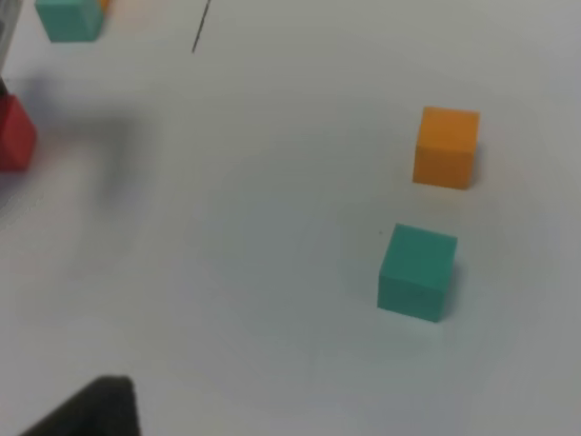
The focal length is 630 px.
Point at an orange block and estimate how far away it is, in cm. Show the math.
Pixel: (447, 132)
Endpoints: (441, 185), (451, 110)
Span in the image = sqrt((451 - 441)^2 + (185 - 110)^2) = 76 px
True span ≈ 5.4 cm
Depth = focal length * true span / span in the image = 630 * 5.4 / 76 = 44.8 cm
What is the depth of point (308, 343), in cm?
39.3
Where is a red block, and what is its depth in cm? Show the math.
Pixel: (17, 129)
Endpoints: (18, 100), (18, 171)
Span in the image = 171 - 100 = 71 px
True span ≈ 5.2 cm
Depth = focal length * true span / span in the image = 630 * 5.2 / 71 = 46.1 cm
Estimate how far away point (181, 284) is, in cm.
42.2
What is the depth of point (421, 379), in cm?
37.5
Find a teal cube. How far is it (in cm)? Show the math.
Pixel: (415, 276)
Endpoints: (406, 314), (426, 231)
Span in the image = sqrt((426 - 406)^2 + (314 - 231)^2) = 85 px
True span ≈ 5.3 cm
Depth = focal length * true span / span in the image = 630 * 5.3 / 85 = 39.3 cm
